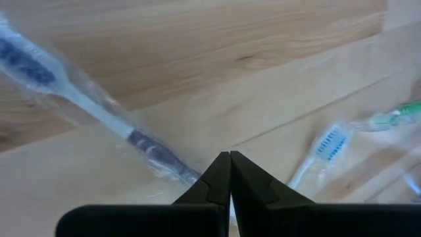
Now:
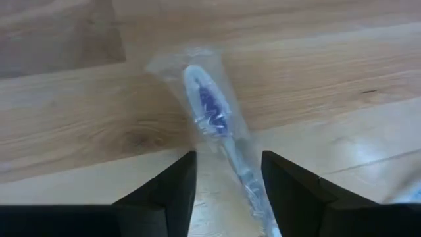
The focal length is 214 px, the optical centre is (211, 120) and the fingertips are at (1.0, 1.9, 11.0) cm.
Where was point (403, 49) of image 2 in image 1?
[263, 15]
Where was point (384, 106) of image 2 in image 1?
[264, 71]
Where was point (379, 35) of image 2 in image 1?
[236, 2]
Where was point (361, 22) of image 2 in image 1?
out of view
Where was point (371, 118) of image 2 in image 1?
[255, 84]
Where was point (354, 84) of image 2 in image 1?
[227, 51]
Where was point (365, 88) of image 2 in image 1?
[239, 55]
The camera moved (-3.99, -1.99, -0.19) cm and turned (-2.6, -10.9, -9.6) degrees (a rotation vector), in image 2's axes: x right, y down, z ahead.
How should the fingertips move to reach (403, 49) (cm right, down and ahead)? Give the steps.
Same point in image 1: (263, 15)
Lens distortion: small
With the camera's turn undone = (263, 15) rotated by (2.6, 10.9, 9.6) degrees = (331, 9)
Shift in x = 331 − 403 = -72 px
Pixels from centre = 331 − 211 = 120 px
Depth = (focal length × move right − pixels from centre × move ahead) / shift = (214 × (-3.99) − 120 × (-0.19)) / (-72) = (-853.86 − (-22.8)) / (-72) = -831.06 / (-72) = 11.5 cm
Right of the camera ≈ 10.5 cm
Down from the camera ≈ -3.9 cm
From the fingertips = (right, down, depth) − fingertips = (10.5, -3.9, 11.5) − (1.0, 1.9, 11.0) = (9.5, -5.8, 0.5) cm
Is that point where the fingertips would close? no
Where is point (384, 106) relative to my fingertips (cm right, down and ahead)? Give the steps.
Same point in image 1: (264, 71)
Lens distortion: small
With the camera's turn undone = (264, 71) rotated by (2.6, 10.9, 9.6) degrees = (320, 71)
Shift in x = 320 − 384 = -64 px
Pixels from centre = 320 − 211 = 109 px
Depth = (focal length × move right − pixels from centre × move ahead) / shift = (214 × (-3.99) − 109 × (-0.19)) / (-64) = (-853.86 − (-20.71)) / (-64) = -833.15 / (-64) = 13.0 cm
Right of the camera ≈ 10.7 cm
Down from the camera ≈ -0.9 cm
From the fingertips = (right, down, depth) − fingertips = (10.7, -0.9, 13.0) − (1.0, 1.9, 11.0) = (9.7, -2.8, 2.0) cm
Is that point where the fingertips would close? no
